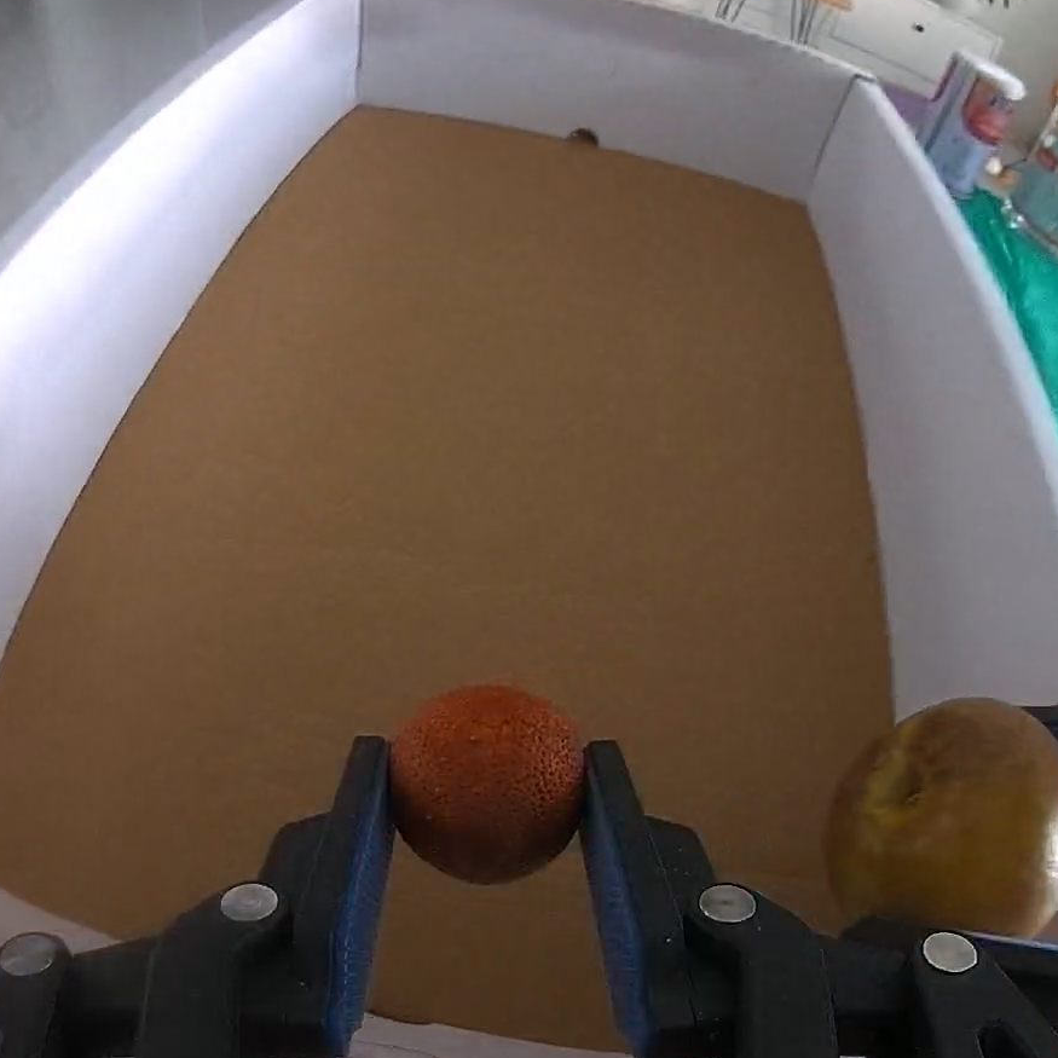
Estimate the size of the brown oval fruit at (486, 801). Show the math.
True span ~ 3.1 cm
Opposite edges: (486, 686), (486, 883)
Span in pixels = 883 - 686 = 197 px
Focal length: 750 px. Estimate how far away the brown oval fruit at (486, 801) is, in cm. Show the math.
Distance = focal length * true span / span in pixels = 750 * 3.1 / 197 = 11.8 cm
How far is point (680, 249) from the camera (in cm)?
34.2
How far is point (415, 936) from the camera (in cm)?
17.4
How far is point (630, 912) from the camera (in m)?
0.08
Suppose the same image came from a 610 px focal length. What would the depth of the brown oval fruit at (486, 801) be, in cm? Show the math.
Distance = focal length * true span / span in pixels = 610 * 3.1 / 197 = 9.6 cm
